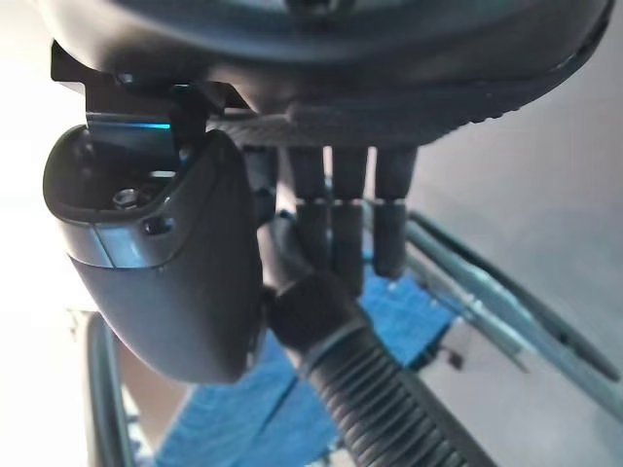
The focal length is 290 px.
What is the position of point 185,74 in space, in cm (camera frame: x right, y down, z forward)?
(-2.1, -2.9, 5.0)

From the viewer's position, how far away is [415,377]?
0.307 feet

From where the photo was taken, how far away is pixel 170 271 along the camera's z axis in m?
0.060

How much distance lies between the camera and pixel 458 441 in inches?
3.26

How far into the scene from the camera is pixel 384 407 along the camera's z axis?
8.6 centimetres

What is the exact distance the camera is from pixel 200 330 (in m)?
0.072

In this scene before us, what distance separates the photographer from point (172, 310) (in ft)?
0.220

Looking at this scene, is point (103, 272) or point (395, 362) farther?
point (395, 362)

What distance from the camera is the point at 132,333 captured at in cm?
7.1

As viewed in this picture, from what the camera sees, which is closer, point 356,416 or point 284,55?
point 284,55

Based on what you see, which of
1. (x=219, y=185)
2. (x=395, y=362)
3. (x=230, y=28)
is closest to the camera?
(x=230, y=28)

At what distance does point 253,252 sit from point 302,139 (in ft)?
0.111

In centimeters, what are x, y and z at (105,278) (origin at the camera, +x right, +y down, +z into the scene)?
(-4.2, 0.7, 6.1)

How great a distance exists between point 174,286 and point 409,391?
0.073 metres

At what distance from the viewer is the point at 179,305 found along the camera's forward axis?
2.60 inches

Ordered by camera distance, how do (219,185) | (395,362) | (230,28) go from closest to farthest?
(230,28) < (219,185) < (395,362)

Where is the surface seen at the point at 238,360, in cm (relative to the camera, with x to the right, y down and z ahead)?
(-2.1, 3.4, 8.5)

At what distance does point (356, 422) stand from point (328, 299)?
0.037 metres

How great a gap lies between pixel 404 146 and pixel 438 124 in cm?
2.7

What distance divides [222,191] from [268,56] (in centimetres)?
3.0

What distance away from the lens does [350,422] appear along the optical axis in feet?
0.284
